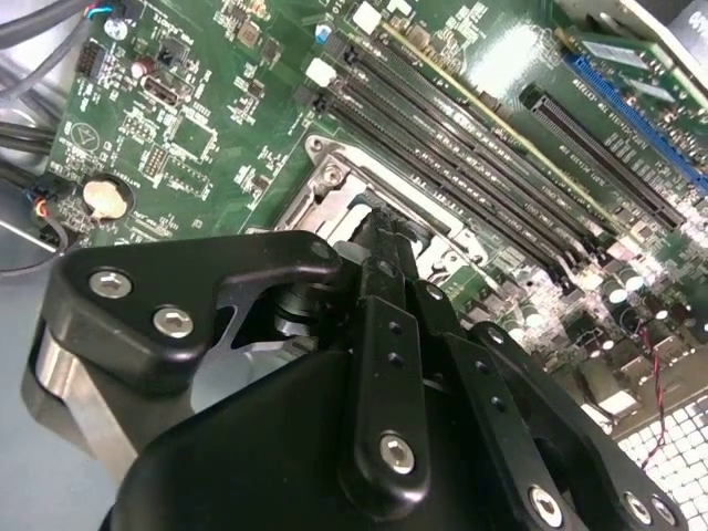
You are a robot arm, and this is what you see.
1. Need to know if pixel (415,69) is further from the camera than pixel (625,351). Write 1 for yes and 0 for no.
0
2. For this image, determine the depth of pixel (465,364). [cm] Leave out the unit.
9.1
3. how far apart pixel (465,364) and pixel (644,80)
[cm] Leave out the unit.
9.7
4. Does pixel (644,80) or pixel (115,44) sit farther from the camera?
pixel (115,44)
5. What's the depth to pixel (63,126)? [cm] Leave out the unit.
19.0
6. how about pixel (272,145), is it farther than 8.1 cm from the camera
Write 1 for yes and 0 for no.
1
